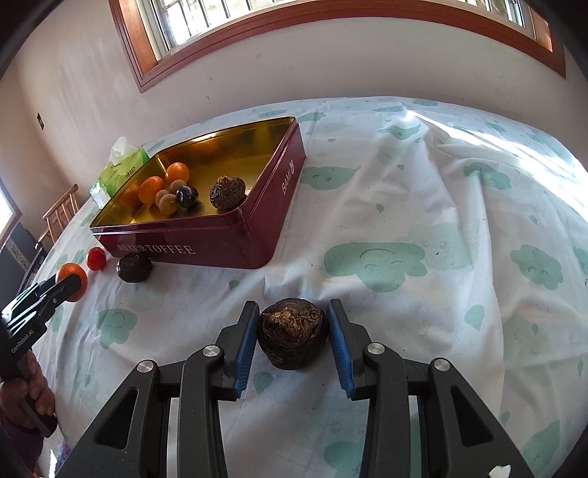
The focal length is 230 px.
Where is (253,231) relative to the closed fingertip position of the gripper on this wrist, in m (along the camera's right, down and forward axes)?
(-0.026, -0.048, 0.012)

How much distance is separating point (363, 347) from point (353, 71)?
64.0 centimetres

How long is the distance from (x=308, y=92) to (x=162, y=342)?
66.6 cm

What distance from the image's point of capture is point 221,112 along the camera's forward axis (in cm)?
65.2

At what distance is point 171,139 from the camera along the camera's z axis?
52.6 cm

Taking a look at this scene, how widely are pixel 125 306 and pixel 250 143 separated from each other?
0.239 metres

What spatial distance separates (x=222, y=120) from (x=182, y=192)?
1.232ft

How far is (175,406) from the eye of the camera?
0.110 m

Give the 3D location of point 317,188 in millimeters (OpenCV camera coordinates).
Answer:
(23, -57, 207)

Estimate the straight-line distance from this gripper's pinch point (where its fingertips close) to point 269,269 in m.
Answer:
0.040

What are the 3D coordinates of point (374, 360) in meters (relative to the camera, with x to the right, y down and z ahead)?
(0.028, 0.038, 0.068)

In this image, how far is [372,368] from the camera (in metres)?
0.068

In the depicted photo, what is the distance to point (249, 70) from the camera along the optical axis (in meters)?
0.512

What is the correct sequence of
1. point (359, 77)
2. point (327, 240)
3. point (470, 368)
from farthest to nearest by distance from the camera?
point (359, 77)
point (327, 240)
point (470, 368)

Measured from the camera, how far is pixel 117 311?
162mm

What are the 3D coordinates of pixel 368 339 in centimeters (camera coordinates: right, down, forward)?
(3.1, 3.7, 8.4)

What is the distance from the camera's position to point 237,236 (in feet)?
0.452

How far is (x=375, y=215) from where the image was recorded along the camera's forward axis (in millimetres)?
168

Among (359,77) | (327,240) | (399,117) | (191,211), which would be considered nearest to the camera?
(327,240)

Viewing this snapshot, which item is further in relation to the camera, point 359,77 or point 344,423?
point 359,77

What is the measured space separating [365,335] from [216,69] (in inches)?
31.53

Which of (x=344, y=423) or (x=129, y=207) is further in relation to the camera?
(x=129, y=207)

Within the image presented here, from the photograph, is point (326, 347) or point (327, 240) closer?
point (326, 347)

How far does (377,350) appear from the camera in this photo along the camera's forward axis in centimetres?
7.4

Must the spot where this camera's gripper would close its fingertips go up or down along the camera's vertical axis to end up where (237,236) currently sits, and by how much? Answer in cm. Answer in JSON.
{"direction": "up", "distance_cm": 4.5}

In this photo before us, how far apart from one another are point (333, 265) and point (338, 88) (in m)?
0.582

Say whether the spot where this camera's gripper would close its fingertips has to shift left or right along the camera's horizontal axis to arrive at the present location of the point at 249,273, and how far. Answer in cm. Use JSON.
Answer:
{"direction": "left", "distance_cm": 3.2}
